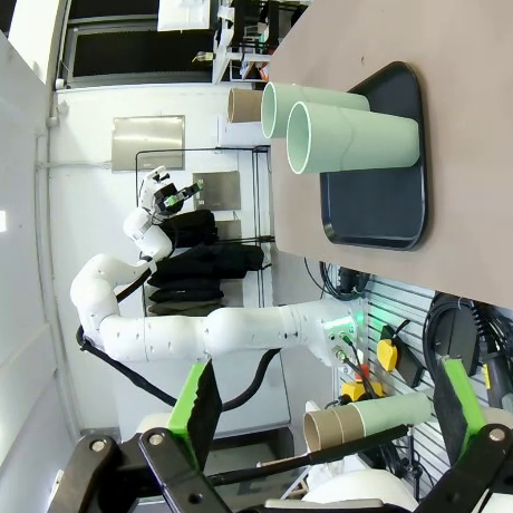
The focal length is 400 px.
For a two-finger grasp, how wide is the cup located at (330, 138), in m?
0.074
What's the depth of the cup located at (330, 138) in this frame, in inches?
17.3
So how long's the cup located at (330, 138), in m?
0.169
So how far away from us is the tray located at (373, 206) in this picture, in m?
0.634
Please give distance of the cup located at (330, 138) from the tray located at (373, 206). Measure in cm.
21.5
